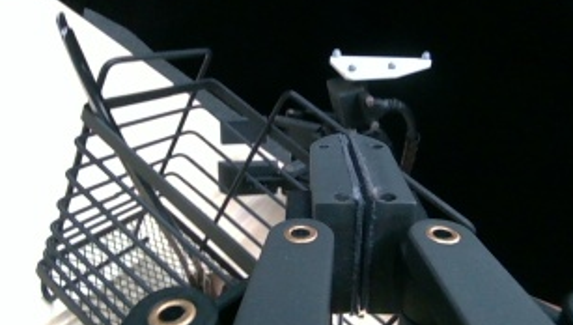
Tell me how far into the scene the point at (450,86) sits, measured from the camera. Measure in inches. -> ~40.9 in
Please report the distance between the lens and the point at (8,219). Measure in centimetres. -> ~25.4 cm
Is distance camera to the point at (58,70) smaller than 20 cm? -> No
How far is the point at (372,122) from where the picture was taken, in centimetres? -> ~29.7 cm
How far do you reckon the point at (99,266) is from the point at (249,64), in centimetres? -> ~115.3 cm
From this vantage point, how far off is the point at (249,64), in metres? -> ~1.328 m
